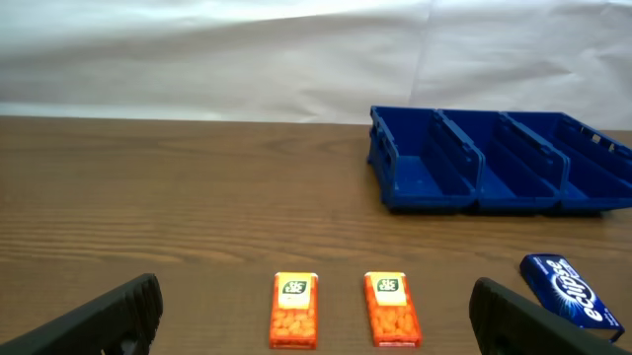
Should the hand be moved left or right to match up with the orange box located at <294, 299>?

Left.

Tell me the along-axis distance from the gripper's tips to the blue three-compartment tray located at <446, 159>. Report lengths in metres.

Roughly 0.324 metres.

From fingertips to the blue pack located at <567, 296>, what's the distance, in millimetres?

Roughly 282 millimetres.

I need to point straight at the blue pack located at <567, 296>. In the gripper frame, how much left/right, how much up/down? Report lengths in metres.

Right by 0.208 metres; down by 0.133 metres.

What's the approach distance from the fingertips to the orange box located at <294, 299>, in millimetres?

Roughly 121 millimetres.

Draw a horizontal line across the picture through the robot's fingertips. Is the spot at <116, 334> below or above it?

Below.

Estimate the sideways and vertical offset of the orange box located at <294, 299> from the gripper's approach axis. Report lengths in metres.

Left by 0.020 metres; down by 0.134 metres.

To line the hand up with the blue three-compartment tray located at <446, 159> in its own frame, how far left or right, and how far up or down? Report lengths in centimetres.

Right by 15.9 centimetres; down by 9.0 centimetres.

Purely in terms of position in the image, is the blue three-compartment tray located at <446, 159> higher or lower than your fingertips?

Higher.

